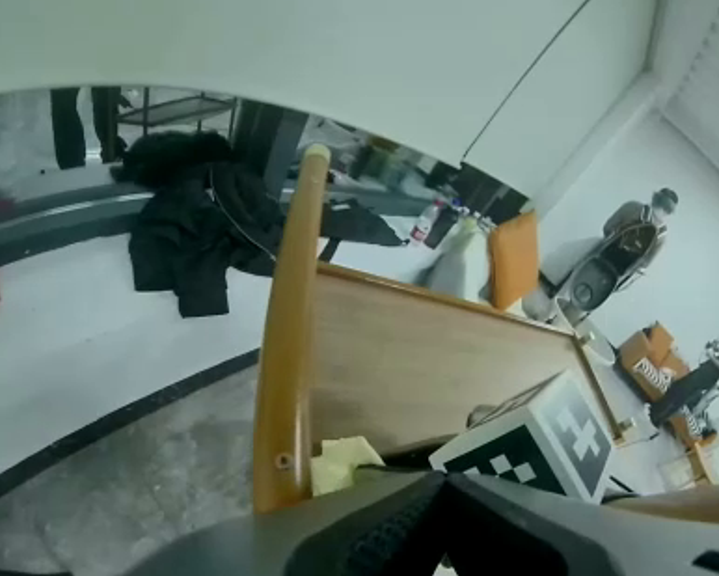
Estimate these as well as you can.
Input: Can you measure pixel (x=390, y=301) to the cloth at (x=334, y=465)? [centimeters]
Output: Approximately 23.1cm.
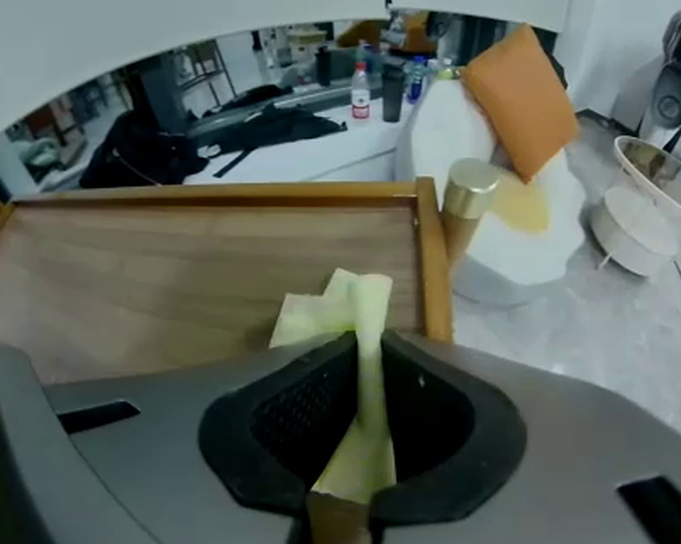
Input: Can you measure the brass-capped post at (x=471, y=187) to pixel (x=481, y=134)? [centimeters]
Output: Approximately 89.6cm.
